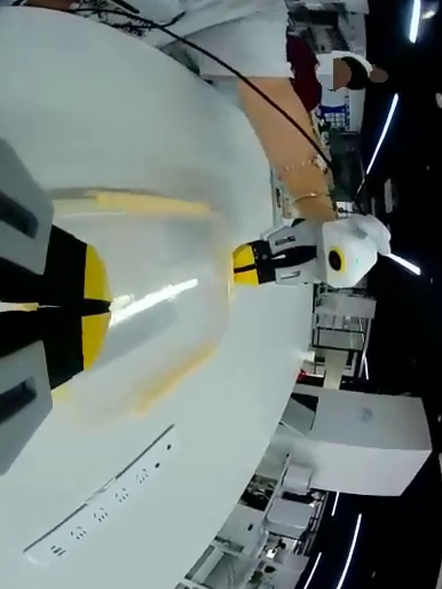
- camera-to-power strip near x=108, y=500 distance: 0.188m.
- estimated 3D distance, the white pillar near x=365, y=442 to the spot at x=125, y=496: 2.918m.
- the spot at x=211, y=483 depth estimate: 0.434m.
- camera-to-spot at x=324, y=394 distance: 3.001m.
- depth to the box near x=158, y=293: 0.279m.
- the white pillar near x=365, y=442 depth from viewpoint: 2.016m.
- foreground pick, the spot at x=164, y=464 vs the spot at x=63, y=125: The spot at x=63, y=125.
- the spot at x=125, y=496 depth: 0.214m.
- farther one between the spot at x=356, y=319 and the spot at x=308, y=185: The spot at x=356, y=319.
